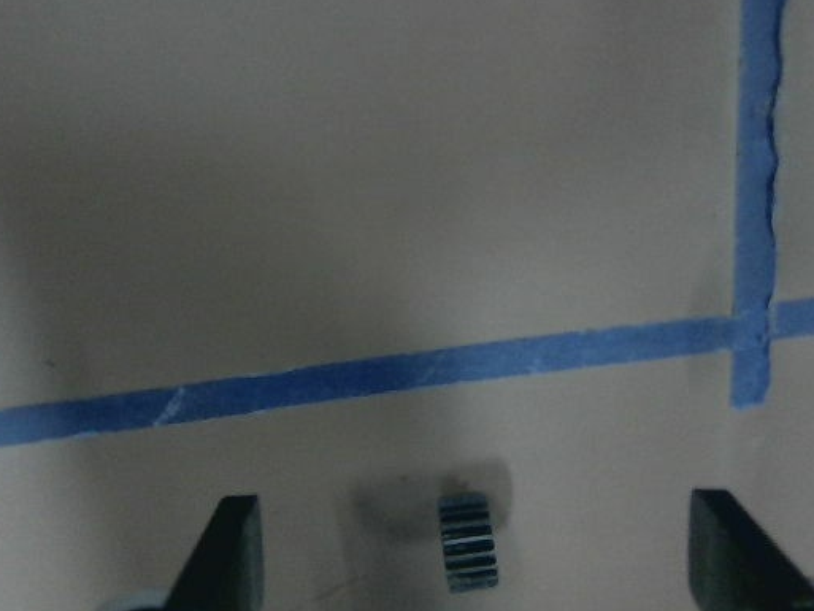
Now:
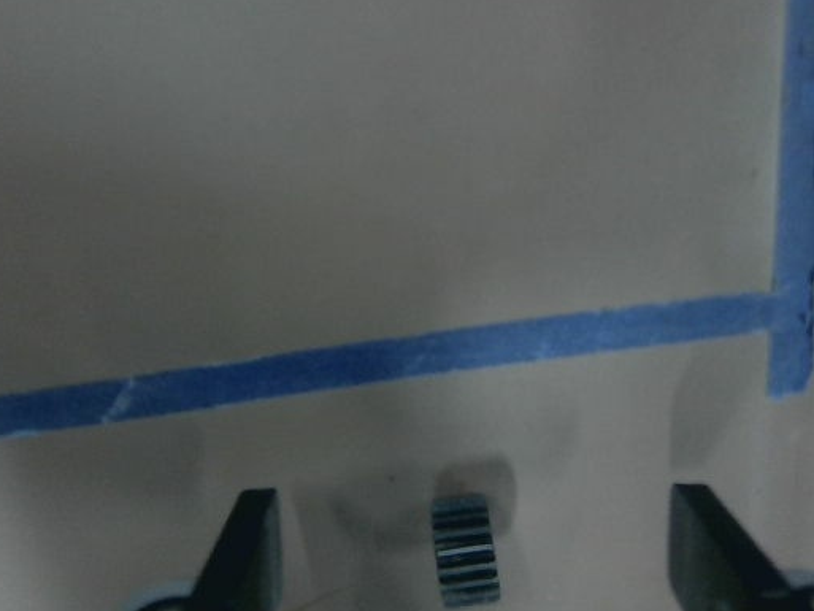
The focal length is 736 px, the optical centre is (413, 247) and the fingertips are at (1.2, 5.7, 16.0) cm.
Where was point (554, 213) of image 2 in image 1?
[545, 247]
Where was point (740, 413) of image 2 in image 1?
[707, 423]
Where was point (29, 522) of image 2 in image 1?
[85, 514]
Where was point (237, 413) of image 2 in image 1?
[271, 419]
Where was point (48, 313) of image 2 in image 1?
[111, 330]
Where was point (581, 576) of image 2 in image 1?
[569, 567]
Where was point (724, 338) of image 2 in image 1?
[692, 356]
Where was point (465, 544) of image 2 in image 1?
[468, 535]
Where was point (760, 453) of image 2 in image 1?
[726, 458]
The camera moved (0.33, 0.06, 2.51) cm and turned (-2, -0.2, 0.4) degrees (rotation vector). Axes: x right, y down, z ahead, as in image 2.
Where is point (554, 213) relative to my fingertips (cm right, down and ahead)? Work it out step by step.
Match in image 1: (545, 247)
Lens distortion: small
With the camera's turn undone = (545, 247) rotated by (2, 0.2, -0.4) degrees = (548, 220)
Disparity in y = 220 - 213 = 7 px, too small to triangulate
Depth by eye: about 14.2 cm
Right of the camera = (x - centre x) * depth / focal length = (554 - 413) * 14.2 / 736 = 2.7 cm
Down from the camera = (y - centre y) * depth / focal length = (213 - 247) * 14.2 / 736 = -0.7 cm
Offset = (right, down, depth) - fingertips = (2.7, -0.7, 14.2) - (1.2, 5.7, 16.0) = (1.5, -6.4, -1.8) cm
Between the fingers? no
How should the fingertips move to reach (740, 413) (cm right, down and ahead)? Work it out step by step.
Match in image 1: (707, 423)
Lens distortion: small
With the camera's turn undone = (707, 423) rotated by (2, 0.2, -0.4) degrees = (709, 394)
Disparity in x = 709 - 740 = -31 px
Pixels from centre = 709 - 413 = 296 px
Depth = (focal length * move right - pixels from centre * move ahead) / disparity = (736 * 0.33 - 296 * 2.51) / (-31) = (242.88 - 742.96) / (-31) = -500.08 / (-31) = 16.1 cm
Right of the camera = (x - centre x) * depth / focal length = (740 - 413) * 16.1 / 736 = 7.2 cm
Down from the camera = (y - centre y) * depth / focal length = (413 - 247) * 16.1 / 736 = 3.6 cm
Offset = (right, down, depth) - fingertips = (7.2, 3.6, 16.1) - (1.2, 5.7, 16.0) = (6.0, -2.1, 0.1) cm
Between the fingers? no
